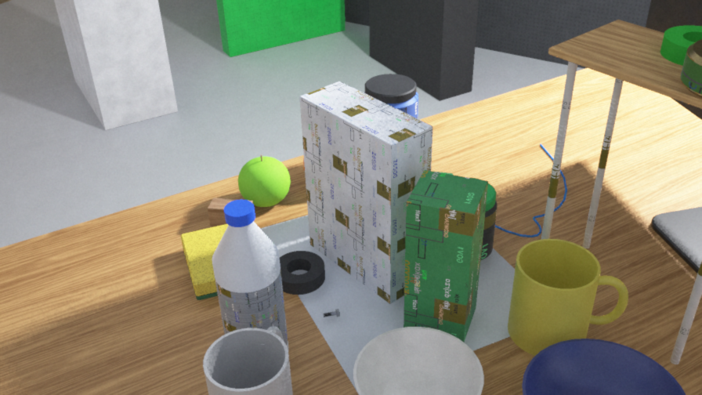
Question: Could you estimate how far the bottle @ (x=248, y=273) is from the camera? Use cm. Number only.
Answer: 71.9

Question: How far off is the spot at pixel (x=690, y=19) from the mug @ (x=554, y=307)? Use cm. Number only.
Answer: 48.8

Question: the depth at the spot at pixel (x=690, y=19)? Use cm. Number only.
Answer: 97.7

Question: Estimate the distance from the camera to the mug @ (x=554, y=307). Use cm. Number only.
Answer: 76.3

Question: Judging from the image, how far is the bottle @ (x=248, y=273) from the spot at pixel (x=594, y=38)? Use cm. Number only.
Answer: 44.8

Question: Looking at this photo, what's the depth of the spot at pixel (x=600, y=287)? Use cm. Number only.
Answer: 90.3

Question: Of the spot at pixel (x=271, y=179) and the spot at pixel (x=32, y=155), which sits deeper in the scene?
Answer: spot at pixel (x=32, y=155)

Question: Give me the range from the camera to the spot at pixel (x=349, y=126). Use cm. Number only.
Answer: 80.6

